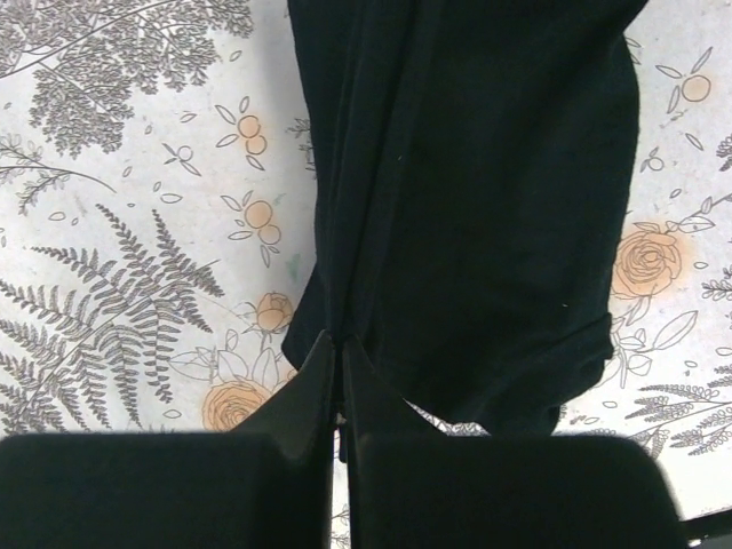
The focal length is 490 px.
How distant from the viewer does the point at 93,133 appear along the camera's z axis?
0.21 metres

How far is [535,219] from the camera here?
188mm

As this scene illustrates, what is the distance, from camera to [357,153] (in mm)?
172

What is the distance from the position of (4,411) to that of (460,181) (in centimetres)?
26.1

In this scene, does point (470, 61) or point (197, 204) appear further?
point (197, 204)

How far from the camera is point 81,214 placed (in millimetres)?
223

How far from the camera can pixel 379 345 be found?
201 millimetres

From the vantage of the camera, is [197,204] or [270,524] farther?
[197,204]

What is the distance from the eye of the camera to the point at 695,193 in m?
0.19

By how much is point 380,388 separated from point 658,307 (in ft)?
0.49

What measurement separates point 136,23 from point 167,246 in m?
0.09

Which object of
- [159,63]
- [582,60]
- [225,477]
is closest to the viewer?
[225,477]

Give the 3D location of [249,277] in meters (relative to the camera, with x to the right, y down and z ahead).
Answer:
(-0.052, 0.001, 0.218)

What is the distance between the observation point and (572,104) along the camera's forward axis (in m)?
0.18

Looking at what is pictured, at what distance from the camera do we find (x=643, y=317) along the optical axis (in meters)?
0.20

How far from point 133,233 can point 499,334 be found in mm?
167

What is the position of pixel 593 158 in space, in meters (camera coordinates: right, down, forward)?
(0.083, -0.042, 0.182)

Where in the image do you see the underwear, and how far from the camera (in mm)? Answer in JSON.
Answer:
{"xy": [480, 172], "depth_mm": 187}
